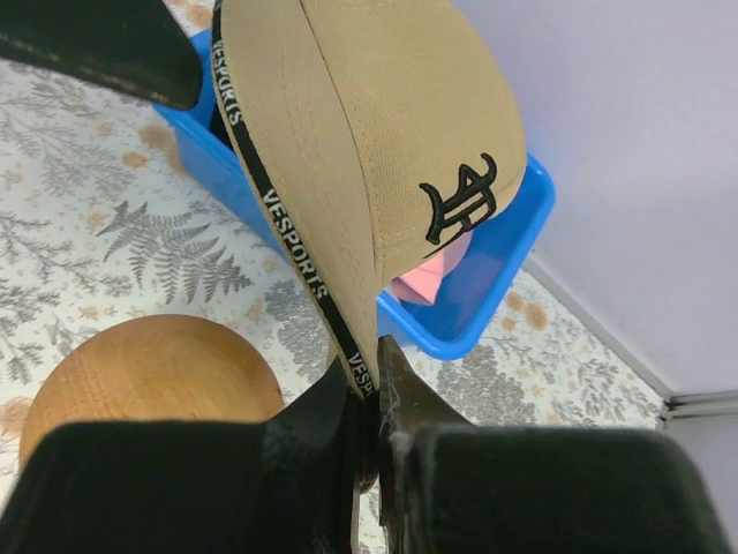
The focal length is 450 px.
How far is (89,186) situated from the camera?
460 mm

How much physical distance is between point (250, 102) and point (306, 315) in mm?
432

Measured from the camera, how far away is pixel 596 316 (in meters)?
0.701

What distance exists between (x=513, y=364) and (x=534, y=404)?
2.33 inches

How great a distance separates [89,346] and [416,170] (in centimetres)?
18.4

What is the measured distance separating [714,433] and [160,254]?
2.622 feet

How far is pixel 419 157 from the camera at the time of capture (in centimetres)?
16.2

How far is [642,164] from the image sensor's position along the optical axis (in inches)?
20.13

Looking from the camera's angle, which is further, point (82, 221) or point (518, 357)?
point (518, 357)

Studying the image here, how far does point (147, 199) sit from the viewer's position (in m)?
0.480

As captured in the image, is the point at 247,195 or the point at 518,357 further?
the point at 518,357

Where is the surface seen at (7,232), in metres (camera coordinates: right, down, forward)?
(-0.341, -0.046, 0.416)

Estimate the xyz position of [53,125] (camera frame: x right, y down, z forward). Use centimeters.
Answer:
(-33.3, -16.4, 46.5)

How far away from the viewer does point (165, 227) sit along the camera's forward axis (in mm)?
478

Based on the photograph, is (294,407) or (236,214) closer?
(294,407)

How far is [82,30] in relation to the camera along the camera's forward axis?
9.0 cm

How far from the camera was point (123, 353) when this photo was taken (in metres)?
0.223

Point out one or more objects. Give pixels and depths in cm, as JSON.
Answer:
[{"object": "blue bin", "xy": [513, 260], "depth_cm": 49.3}, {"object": "tan hat", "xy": [381, 150], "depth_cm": 15.3}, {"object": "pink hat", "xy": [429, 283], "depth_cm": 47.4}]
